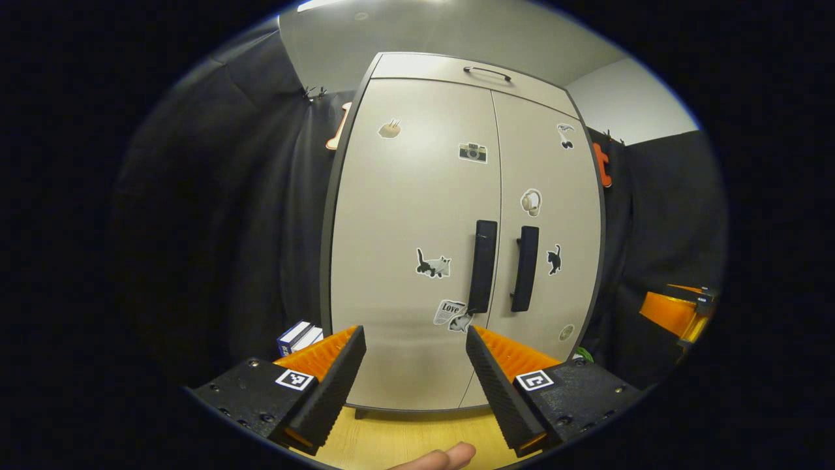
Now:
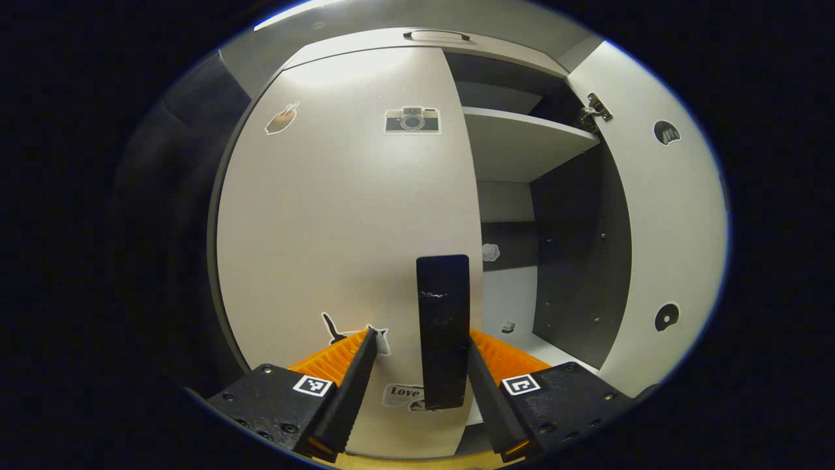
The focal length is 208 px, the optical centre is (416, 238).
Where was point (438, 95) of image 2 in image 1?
[487, 135]
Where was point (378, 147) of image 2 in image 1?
[454, 168]
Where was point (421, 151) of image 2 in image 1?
[476, 171]
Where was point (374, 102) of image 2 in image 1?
[450, 132]
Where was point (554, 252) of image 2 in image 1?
hidden
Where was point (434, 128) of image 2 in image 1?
[484, 159]
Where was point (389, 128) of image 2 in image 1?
[461, 155]
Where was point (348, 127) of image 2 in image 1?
[437, 149]
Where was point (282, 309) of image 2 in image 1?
[386, 248]
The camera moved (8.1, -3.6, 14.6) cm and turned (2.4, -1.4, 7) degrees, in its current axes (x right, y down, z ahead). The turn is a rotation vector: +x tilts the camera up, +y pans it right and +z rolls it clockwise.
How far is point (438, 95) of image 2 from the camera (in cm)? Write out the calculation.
Match in image 1: (487, 135)
Lens distortion: too large to triangulate
Estimated depth ≈ 15.9 cm
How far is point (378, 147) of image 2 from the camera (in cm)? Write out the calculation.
Match in image 1: (454, 168)
Lens distortion: too large to triangulate
Estimated depth ≈ 15.2 cm
